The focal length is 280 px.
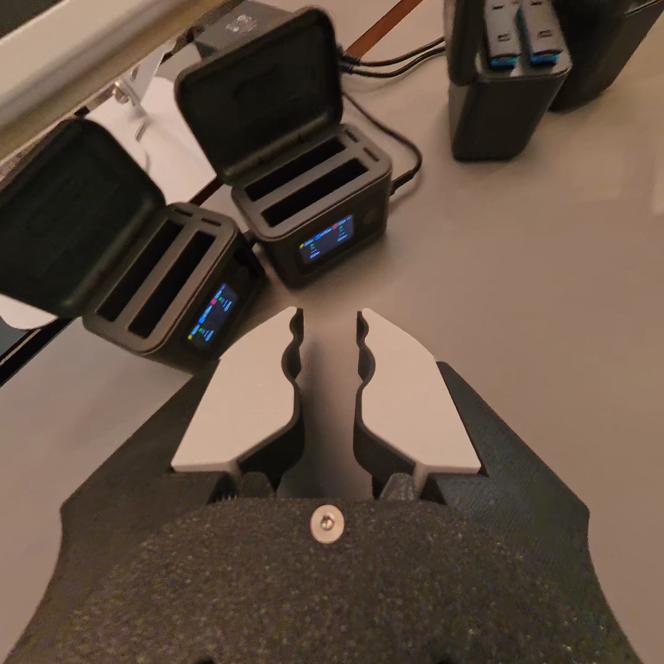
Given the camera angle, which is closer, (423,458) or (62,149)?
(423,458)

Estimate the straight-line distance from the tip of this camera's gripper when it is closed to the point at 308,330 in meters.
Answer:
0.025

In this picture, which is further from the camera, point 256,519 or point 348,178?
point 348,178

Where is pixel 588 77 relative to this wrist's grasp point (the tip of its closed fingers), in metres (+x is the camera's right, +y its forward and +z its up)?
(0.165, 0.034, 0.153)

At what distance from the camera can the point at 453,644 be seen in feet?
0.123

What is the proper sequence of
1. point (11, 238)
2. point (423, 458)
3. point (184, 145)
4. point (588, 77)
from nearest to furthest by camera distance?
1. point (423, 458)
2. point (11, 238)
3. point (588, 77)
4. point (184, 145)

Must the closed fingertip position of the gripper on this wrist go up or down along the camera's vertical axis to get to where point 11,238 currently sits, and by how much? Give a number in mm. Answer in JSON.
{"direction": "up", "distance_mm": 25}

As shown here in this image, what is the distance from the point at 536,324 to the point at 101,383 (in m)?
0.251

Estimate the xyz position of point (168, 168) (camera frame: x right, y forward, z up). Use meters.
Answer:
(-0.129, 0.221, 0.129)

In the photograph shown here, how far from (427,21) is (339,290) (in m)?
0.281

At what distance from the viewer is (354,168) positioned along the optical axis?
0.472 feet

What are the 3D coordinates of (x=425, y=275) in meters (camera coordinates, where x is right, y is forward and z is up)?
(0.056, 0.167, 0.034)

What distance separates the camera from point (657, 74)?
0.652 ft

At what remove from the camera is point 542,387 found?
0.138 m

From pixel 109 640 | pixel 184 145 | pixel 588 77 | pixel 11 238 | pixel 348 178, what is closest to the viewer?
pixel 109 640

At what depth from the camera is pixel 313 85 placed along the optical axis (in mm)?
137

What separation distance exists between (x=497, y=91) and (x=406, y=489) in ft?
0.659

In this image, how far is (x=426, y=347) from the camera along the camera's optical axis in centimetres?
15.2

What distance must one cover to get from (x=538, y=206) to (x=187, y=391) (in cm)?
21.7

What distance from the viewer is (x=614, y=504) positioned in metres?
0.119

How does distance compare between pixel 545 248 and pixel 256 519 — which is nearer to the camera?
pixel 256 519

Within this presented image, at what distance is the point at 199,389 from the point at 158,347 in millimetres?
50

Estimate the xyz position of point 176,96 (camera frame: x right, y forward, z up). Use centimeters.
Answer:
(-6.3, 11.2, 9.5)

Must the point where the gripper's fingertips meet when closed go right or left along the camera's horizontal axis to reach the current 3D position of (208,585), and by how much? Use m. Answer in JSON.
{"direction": "left", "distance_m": 0.017}

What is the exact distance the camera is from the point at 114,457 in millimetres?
62

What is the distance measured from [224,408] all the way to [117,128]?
29.7 cm

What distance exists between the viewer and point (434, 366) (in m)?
0.092
